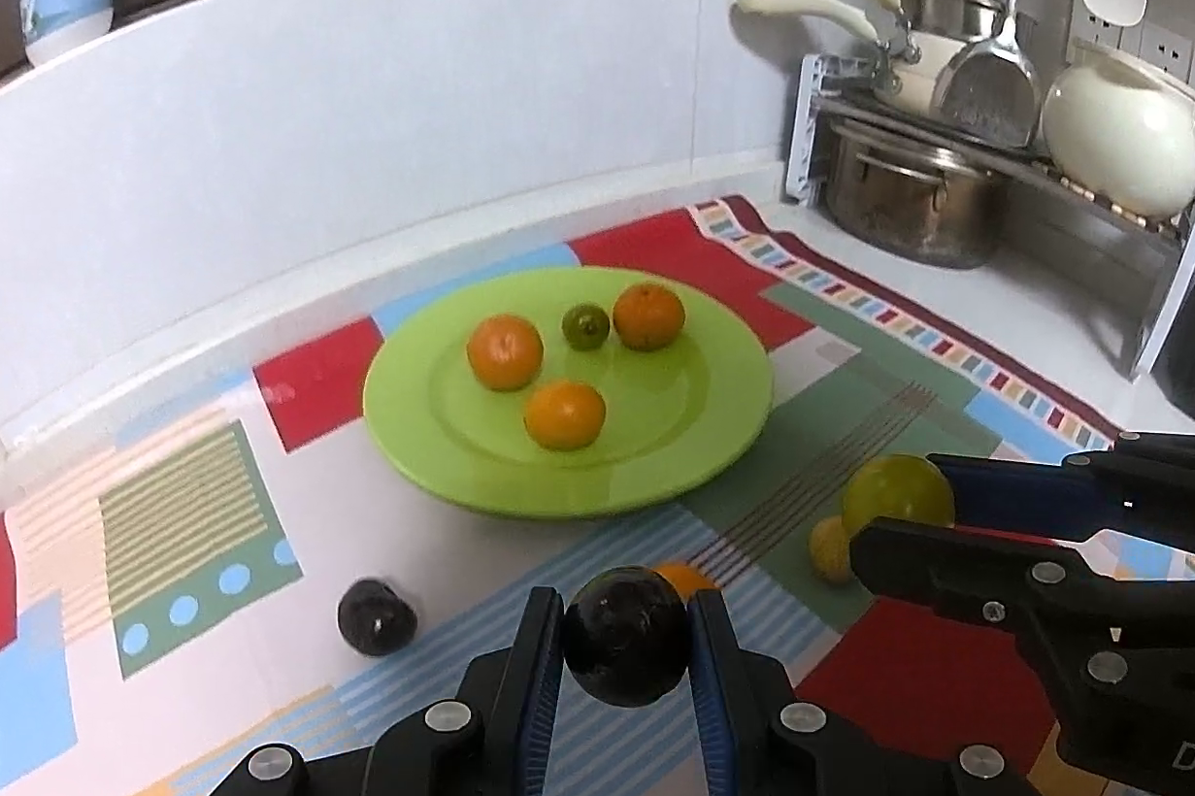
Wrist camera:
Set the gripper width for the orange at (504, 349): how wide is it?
4.0 centimeters

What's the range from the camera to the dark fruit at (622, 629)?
10.7 centimeters

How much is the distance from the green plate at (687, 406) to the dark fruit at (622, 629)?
21.1 centimeters

